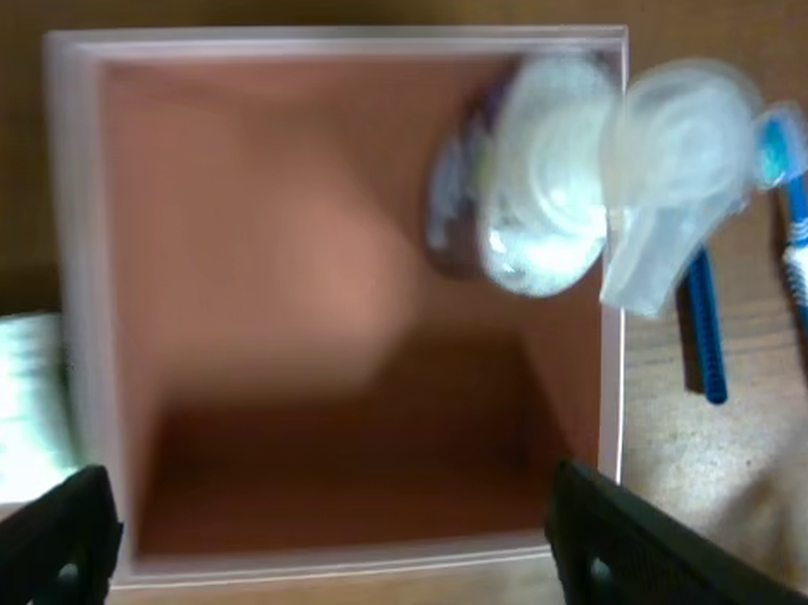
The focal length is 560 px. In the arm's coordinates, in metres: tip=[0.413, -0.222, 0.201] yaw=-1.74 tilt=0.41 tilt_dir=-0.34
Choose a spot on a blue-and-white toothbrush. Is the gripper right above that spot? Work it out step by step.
Blue-and-white toothbrush: pixel (788, 145)
Where the gripper would land: (312, 337)
Gap right in the picture ≈ 0.258 m
Gap up in the picture ≈ 0.106 m
Picture right, in the arm's axes = (cos(yaw), sin(yaw)) = (cos(-1.74), sin(-1.74)) = (-0.168, -0.986)
Picture up, in the arm's axes = (-sin(yaw), cos(yaw)) = (0.986, -0.168)
Move = gap right · picture right + gap up · picture up = 0.258 · (-0.168, -0.986) + 0.106 · (0.986, -0.168) = (0.061, -0.272) m
Target = tip + move = (0.413, -0.222) + (0.061, -0.272) = (0.474, -0.494) m
Length of the move = √(0.061² + (-0.272)²) = 0.279 m
Lined up (within 0.02 m)? 0.279 ≥ 0.02, so no
